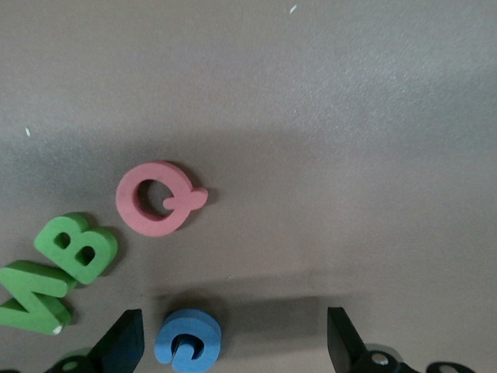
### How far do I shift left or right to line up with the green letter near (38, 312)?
92 mm left

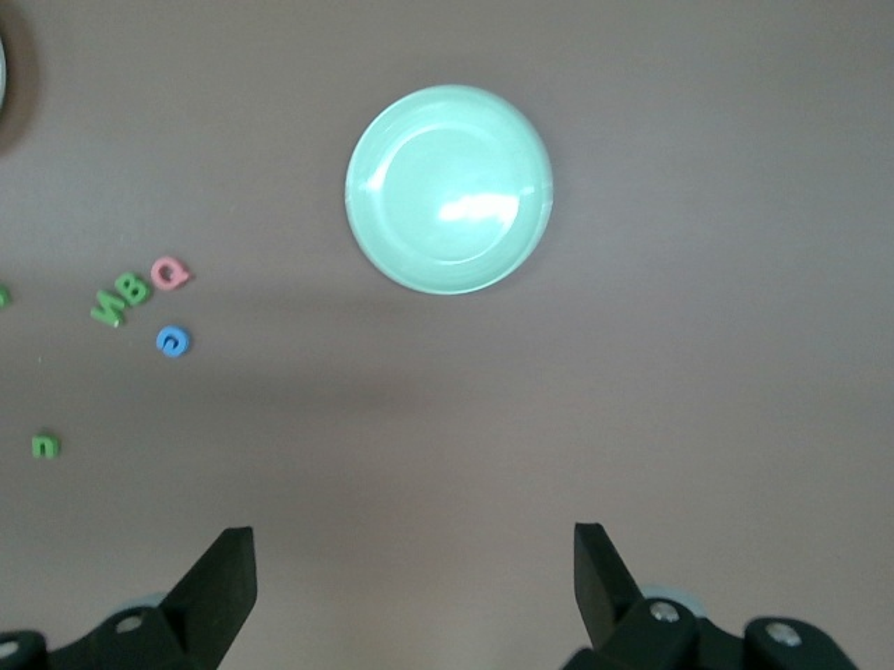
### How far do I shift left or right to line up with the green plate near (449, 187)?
13 mm right

